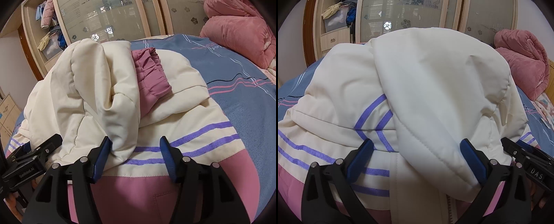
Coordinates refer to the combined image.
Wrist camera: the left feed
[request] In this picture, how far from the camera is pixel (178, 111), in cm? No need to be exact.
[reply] 11 cm
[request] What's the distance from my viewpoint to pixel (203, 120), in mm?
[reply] 96 mm
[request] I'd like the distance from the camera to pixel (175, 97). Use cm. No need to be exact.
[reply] 11 cm
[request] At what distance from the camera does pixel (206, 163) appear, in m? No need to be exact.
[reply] 0.07 m
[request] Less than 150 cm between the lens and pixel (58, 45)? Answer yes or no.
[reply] yes
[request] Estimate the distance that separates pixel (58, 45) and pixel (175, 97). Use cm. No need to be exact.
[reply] 133 cm
